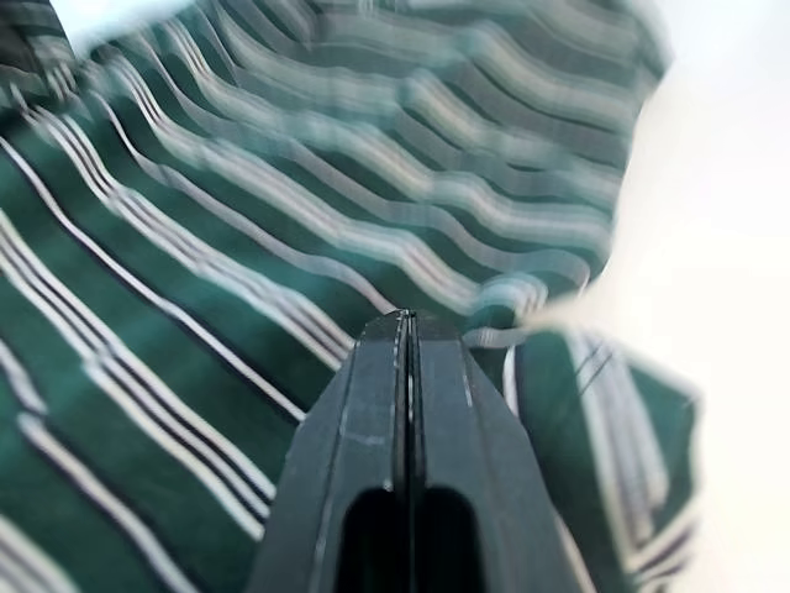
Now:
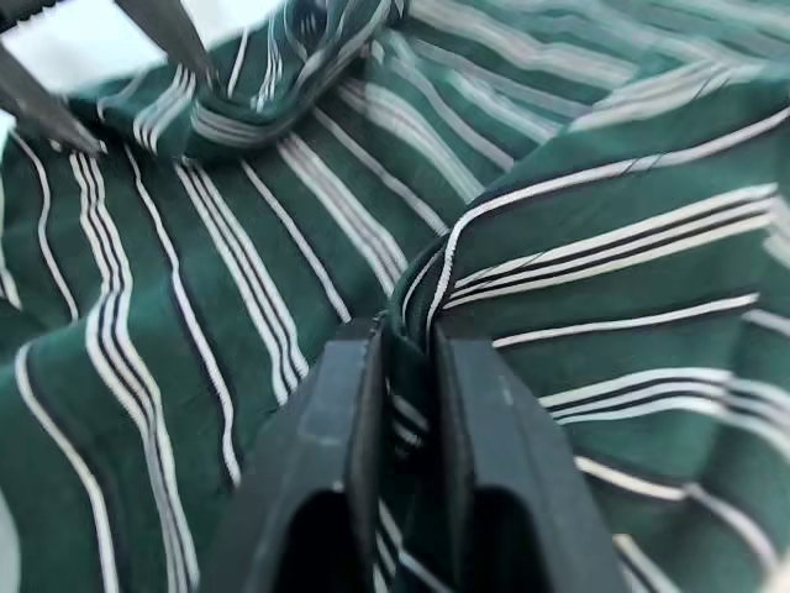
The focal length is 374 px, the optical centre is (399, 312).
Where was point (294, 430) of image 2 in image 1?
on the gripper
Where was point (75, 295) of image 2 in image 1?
out of view
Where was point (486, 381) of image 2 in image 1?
on the gripper
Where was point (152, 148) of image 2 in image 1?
out of view
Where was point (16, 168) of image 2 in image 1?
out of view
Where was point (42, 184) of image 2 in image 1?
out of view
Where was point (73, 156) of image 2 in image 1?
out of view
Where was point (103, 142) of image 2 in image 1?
out of view
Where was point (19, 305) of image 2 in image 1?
out of view
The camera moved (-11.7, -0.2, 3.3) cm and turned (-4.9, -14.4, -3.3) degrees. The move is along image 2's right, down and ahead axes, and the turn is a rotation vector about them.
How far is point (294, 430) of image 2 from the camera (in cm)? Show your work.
Same point in image 1: it moves with the camera, so can't triangulate
Depth: about 6.1 cm
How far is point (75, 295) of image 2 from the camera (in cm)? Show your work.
Same point in image 1: out of view, so can't triangulate
Depth: about 13.2 cm
